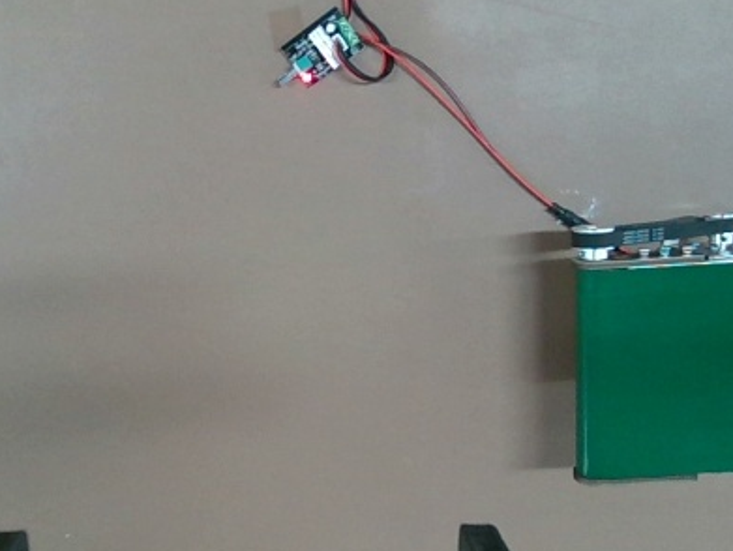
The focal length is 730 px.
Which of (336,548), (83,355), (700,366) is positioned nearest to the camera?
(700,366)

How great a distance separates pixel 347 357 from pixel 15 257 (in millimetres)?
266

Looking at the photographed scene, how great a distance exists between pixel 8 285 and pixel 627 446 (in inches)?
18.37

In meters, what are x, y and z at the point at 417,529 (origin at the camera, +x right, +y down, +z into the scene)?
(0.040, 0.205, 0.593)

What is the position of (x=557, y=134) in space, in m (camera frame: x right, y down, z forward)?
(0.138, -0.104, 0.546)

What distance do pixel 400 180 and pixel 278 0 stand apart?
0.156 meters

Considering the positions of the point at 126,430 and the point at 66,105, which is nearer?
the point at 66,105

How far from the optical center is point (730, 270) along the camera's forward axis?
19.74 inches

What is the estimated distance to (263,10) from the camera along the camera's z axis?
0.513 m

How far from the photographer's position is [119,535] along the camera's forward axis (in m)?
0.576

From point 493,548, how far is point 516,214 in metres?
0.434

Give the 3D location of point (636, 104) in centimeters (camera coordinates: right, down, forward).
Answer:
(19.4, -12.5, 54.6)

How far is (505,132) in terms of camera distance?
0.543 meters

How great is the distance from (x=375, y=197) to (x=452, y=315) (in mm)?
108

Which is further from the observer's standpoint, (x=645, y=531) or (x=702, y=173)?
(x=645, y=531)

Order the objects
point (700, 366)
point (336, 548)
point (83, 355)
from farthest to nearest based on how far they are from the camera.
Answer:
1. point (336, 548)
2. point (83, 355)
3. point (700, 366)

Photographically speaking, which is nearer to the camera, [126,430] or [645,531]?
[126,430]

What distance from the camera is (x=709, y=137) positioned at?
1.820 feet

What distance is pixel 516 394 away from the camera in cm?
57.9

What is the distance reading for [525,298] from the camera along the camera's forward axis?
1.856ft

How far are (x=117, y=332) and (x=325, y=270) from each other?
0.168 metres

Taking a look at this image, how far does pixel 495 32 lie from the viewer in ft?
1.737

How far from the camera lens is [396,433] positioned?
577 millimetres
